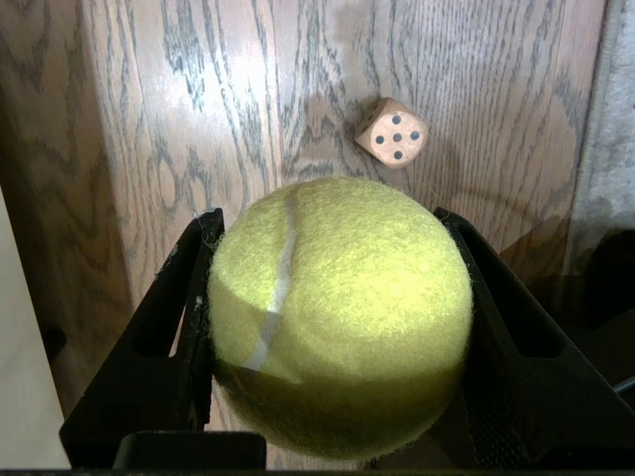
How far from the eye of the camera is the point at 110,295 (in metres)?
0.476

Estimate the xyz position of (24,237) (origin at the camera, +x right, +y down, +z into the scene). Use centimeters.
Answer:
(-31.7, -0.1, 44.5)

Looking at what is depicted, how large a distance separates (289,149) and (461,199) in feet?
0.602

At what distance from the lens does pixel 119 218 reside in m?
0.440

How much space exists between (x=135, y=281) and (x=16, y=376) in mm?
164

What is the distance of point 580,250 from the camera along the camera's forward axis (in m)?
0.476

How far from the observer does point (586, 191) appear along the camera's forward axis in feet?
1.479

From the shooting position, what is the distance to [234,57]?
38.9cm

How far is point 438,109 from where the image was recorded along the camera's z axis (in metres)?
0.418

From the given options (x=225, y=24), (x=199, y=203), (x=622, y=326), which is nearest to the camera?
(x=622, y=326)

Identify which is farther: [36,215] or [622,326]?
[36,215]

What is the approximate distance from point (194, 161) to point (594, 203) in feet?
1.334

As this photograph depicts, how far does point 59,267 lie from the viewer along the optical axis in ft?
1.509

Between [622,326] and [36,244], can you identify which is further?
[36,244]

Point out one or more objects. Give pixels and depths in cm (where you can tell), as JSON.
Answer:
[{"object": "fuzzy yellow-green tennis ball", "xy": [338, 311]}, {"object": "pale tan die", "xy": [390, 132], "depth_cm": 37.4}]

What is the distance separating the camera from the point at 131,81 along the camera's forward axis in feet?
1.279

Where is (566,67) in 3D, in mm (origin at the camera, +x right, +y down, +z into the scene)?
(228, -157, 411)
